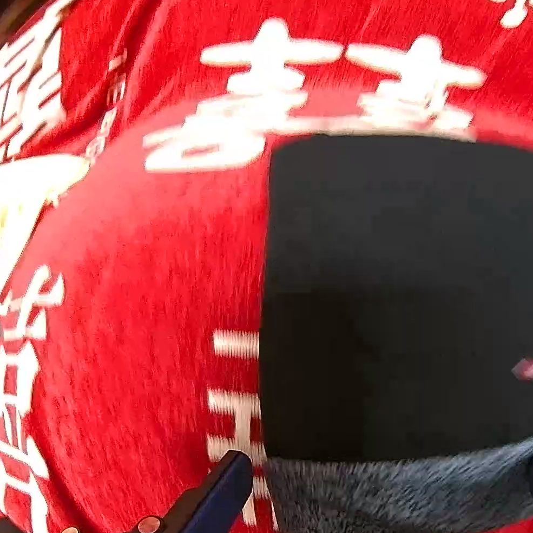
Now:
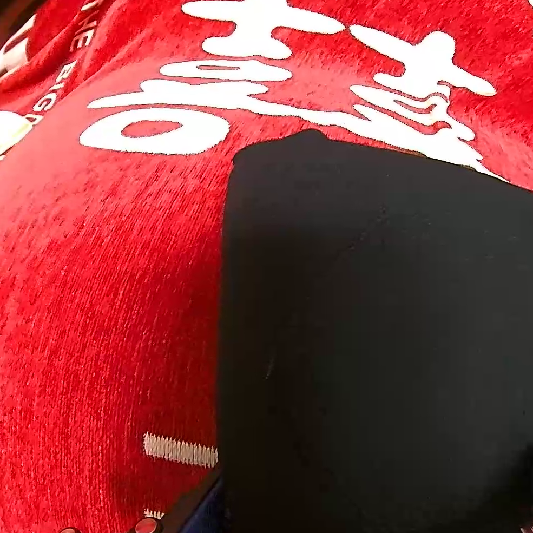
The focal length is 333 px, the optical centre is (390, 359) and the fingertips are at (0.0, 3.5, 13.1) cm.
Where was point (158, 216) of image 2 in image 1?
[213, 218]
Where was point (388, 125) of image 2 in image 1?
[392, 123]
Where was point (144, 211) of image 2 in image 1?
[201, 215]
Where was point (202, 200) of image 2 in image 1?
[249, 200]
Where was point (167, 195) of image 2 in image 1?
[219, 200]
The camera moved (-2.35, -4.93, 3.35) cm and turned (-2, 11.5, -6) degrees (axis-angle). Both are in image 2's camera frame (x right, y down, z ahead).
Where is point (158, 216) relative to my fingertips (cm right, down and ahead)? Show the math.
In image 1: (213, 218)
Lens distortion: too large to triangulate
Depth ≈ 11.6 cm
Right of the camera ≈ -10.7 cm
Down from the camera ≈ -6.7 cm
From the fingertips = (right, down, depth) − fingertips = (-10.7, -6.7, 11.6) − (0.0, 3.5, 13.1) = (-10.7, -10.2, -1.5) cm
Between the fingers? no
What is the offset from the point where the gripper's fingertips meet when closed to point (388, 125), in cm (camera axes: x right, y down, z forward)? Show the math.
In image 1: (392, 123)
Lens distortion: too large to triangulate
Depth ≈ 20.7 cm
Right of the camera ≈ -0.1 cm
Down from the camera ≈ -17.8 cm
From the fingertips = (right, down, depth) − fingertips = (-0.1, -17.8, 20.7) − (0.0, 3.5, 13.1) = (-0.1, -21.3, 7.6) cm
Between the fingers? no
